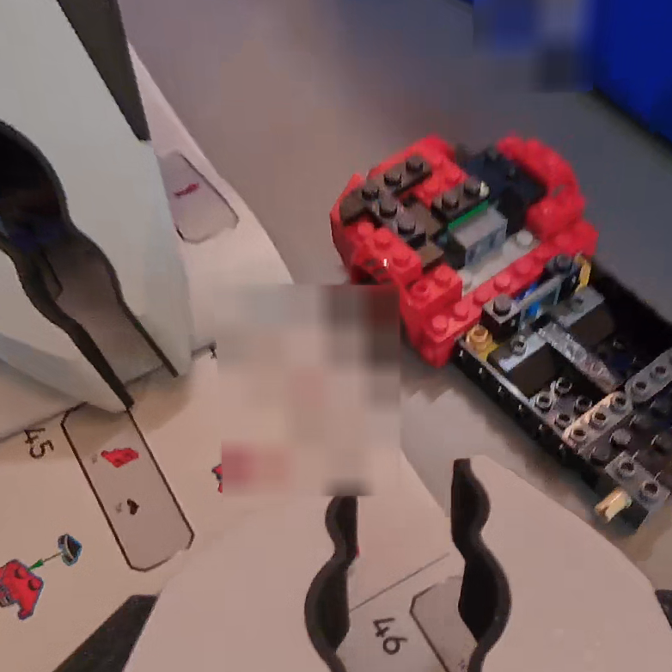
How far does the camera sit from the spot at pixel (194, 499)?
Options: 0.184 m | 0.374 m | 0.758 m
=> 0.184 m
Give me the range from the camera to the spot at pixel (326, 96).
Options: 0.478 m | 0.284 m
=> 0.284 m
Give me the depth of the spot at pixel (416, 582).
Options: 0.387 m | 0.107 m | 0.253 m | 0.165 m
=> 0.165 m
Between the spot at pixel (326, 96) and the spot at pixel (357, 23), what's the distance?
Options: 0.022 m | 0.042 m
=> 0.042 m
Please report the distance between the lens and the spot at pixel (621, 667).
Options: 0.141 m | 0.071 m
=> 0.071 m
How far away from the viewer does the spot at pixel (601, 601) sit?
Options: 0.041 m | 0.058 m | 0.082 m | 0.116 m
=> 0.082 m
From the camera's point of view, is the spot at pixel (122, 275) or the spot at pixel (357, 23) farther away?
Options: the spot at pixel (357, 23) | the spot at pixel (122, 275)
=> the spot at pixel (357, 23)
